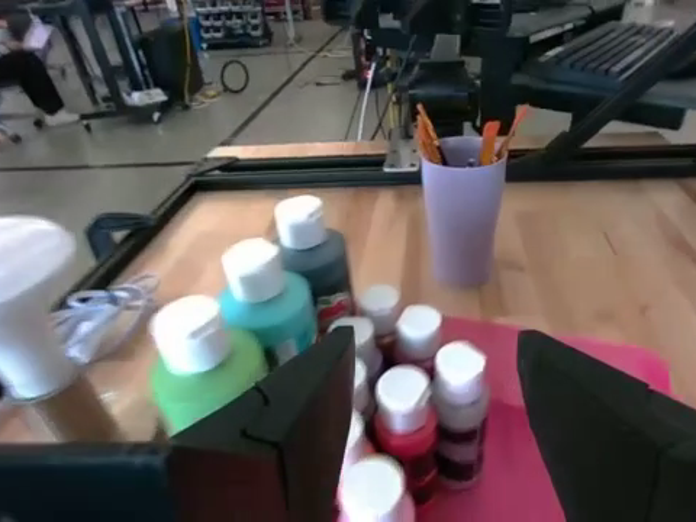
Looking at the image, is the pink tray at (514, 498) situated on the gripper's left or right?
right
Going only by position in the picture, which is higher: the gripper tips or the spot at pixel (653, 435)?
the gripper tips
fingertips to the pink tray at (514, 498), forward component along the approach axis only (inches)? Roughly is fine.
5 inches
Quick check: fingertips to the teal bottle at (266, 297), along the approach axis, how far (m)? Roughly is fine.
0.12 meters
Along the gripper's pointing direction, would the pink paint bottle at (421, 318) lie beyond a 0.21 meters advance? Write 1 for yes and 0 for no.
0
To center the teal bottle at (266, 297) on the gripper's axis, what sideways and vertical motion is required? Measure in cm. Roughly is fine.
left 7 centimeters; down 4 centimeters
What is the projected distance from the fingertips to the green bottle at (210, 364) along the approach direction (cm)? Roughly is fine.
7 centimeters
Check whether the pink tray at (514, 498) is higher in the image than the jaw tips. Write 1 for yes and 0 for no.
0
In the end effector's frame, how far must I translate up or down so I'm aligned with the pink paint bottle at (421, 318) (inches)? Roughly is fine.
down 3 inches
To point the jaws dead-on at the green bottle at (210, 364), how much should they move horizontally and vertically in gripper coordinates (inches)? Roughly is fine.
left 3 inches; down 2 inches
